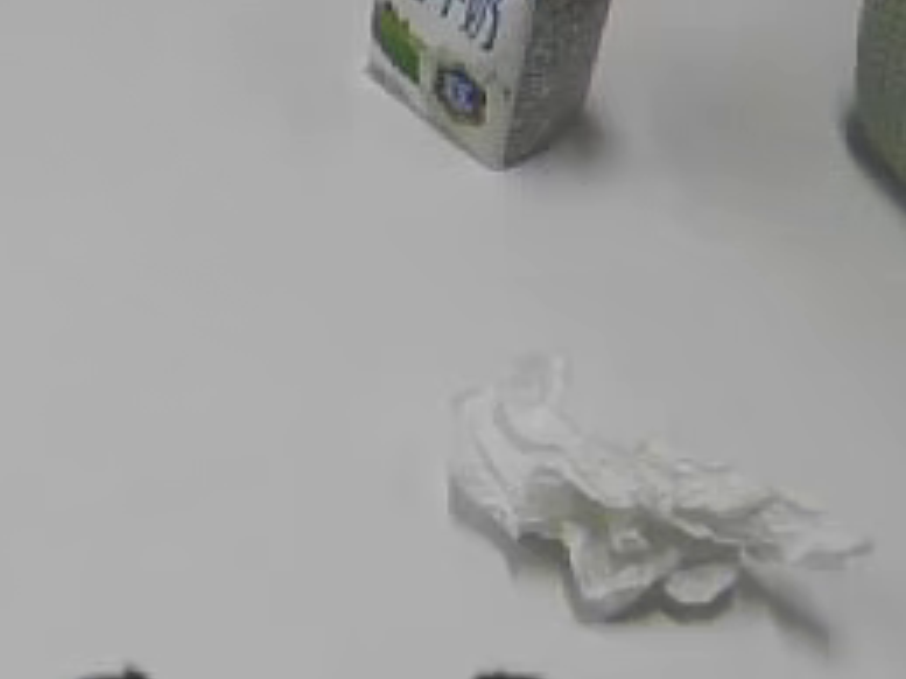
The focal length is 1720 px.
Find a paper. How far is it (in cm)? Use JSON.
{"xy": [645, 523], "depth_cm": 39.4}
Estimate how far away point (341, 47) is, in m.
0.56
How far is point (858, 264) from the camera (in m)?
0.49
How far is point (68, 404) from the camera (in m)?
0.44
